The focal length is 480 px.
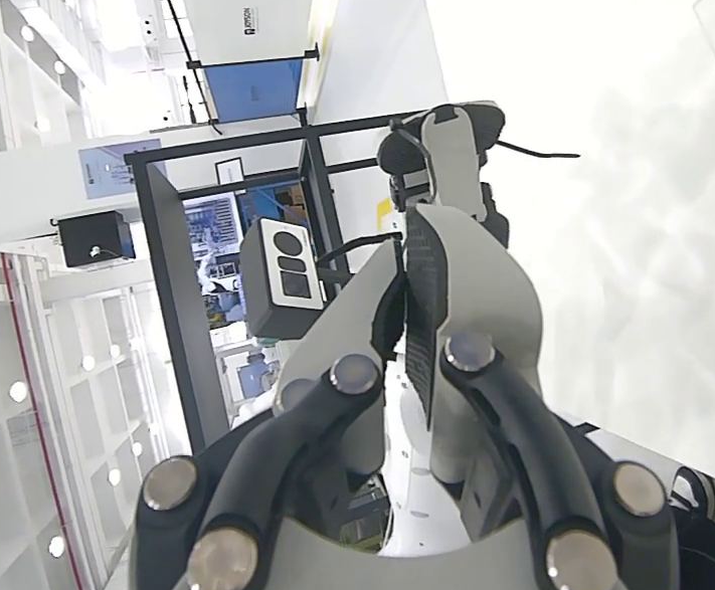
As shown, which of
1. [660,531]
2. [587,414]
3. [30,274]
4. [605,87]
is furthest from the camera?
[30,274]

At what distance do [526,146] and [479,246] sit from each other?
17.19 inches

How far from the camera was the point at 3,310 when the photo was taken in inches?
164.10

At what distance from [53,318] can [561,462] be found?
5296 mm

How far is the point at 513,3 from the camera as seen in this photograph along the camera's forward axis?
431 millimetres

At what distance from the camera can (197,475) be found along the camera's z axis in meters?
0.081

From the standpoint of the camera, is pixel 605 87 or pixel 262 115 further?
pixel 262 115

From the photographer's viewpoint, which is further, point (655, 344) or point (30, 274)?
point (30, 274)

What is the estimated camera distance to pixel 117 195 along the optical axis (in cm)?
342.5

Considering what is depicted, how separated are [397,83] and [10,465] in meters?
3.903

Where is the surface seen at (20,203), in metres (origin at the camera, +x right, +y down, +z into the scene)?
(-2.121, -0.559, 3.170)

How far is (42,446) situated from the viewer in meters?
4.397

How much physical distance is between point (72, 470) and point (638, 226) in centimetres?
505.0

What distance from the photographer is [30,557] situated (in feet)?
13.178

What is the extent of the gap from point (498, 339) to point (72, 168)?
3.797 metres

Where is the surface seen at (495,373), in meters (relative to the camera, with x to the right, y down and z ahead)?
(0.024, 0.015, 0.086)

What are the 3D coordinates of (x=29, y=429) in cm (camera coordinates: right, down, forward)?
(-259.9, 106.3, 428.6)

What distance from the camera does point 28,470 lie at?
13.724 ft

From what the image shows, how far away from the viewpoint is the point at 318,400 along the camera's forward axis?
8.7 centimetres

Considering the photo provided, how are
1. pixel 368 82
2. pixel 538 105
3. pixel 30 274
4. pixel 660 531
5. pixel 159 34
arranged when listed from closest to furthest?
pixel 660 531 < pixel 538 105 < pixel 368 82 < pixel 30 274 < pixel 159 34

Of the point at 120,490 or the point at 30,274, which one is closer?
the point at 30,274

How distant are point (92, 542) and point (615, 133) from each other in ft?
17.369

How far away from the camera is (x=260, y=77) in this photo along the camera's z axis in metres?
3.982
